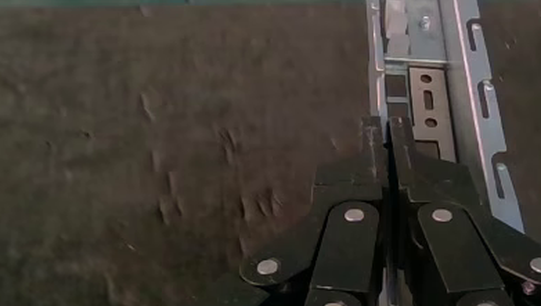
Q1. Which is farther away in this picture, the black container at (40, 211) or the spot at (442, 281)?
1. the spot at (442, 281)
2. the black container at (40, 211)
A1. 2.

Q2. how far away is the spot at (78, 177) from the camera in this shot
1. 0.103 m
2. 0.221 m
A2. 2.

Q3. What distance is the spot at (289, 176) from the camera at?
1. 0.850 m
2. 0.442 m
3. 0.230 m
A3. 3.

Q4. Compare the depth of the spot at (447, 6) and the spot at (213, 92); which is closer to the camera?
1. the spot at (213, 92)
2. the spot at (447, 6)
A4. 2.

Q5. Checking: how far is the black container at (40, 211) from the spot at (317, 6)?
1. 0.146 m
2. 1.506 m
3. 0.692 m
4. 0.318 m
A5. 1.

